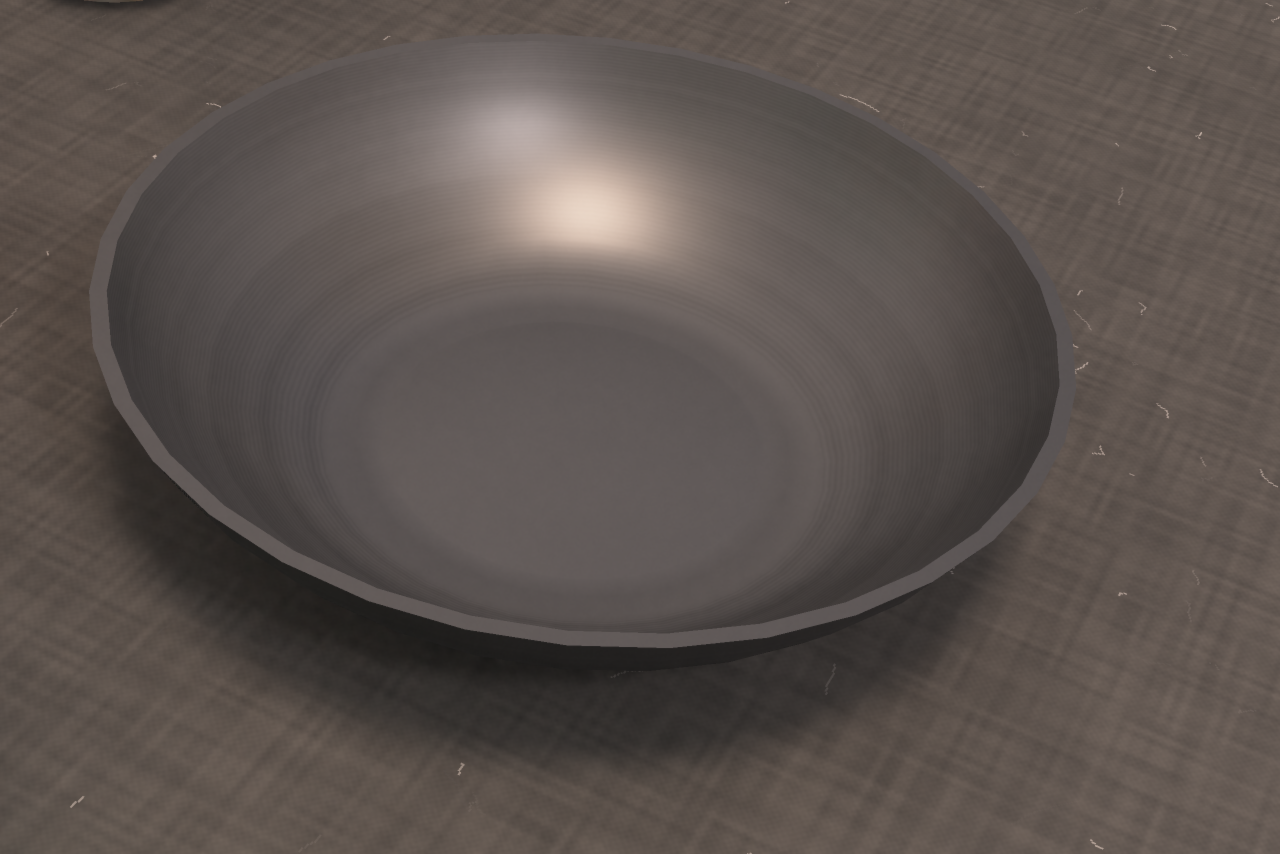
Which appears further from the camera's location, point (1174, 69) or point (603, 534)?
point (1174, 69)

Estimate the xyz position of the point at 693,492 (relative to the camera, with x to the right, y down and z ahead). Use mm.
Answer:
(10, 13, 396)

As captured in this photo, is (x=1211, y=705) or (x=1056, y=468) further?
(x=1056, y=468)

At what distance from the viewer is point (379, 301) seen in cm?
42.4

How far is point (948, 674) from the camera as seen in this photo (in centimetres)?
37.3

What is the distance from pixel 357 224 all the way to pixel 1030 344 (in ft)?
0.46

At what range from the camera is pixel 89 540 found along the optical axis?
37.5 cm

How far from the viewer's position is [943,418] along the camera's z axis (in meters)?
0.40

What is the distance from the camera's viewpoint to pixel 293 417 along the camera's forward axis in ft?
1.29

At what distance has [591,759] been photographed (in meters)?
0.35

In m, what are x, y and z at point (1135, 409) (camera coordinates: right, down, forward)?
(0.104, -0.004, 0.436)

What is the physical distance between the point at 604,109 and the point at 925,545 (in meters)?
0.14

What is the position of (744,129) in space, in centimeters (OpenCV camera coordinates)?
(2.2, -6.4, 44.3)

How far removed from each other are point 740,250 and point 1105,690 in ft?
0.41

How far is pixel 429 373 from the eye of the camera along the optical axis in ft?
1.36

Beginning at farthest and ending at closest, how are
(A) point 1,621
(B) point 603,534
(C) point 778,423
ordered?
(C) point 778,423, (B) point 603,534, (A) point 1,621

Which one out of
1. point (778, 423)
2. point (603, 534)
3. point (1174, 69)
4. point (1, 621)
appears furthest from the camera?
point (1174, 69)

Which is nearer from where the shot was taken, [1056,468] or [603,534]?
[603,534]

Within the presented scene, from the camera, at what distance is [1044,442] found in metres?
0.36

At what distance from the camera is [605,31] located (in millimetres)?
530

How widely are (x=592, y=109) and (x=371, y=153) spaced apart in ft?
0.16

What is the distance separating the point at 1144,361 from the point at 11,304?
239mm
